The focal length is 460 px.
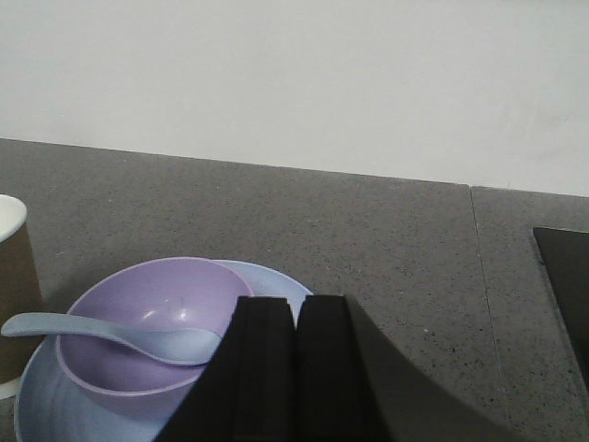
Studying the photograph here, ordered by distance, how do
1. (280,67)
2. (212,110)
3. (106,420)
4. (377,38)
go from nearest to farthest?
(106,420), (377,38), (280,67), (212,110)

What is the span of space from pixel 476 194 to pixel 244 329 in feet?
1.879

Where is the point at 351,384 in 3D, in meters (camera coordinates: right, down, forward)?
(0.010, 0.029, 0.084)

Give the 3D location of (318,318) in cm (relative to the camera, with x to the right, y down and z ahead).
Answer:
(0.5, 2.2, 10.5)

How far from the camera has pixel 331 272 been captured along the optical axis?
467 mm

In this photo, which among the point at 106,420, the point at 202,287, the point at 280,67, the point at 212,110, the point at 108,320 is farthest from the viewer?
the point at 212,110

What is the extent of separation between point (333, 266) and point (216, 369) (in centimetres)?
39.5

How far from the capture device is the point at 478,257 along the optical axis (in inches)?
19.27

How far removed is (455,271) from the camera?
1.538 ft

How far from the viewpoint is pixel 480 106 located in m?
0.580

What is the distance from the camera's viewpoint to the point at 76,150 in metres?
0.749

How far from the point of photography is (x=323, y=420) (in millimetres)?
75

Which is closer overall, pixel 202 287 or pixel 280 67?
pixel 202 287

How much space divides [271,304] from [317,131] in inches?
22.15

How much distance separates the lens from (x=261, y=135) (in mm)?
675

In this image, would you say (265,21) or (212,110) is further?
(212,110)

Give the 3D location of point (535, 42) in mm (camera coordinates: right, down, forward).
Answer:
(276, -205, 531)

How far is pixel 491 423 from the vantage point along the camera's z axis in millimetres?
70

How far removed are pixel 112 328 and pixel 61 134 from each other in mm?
546

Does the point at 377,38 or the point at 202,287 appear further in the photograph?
the point at 377,38

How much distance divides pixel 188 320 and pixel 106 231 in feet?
0.694

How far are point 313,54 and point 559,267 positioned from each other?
37.8 centimetres

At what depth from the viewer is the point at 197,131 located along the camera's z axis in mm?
697
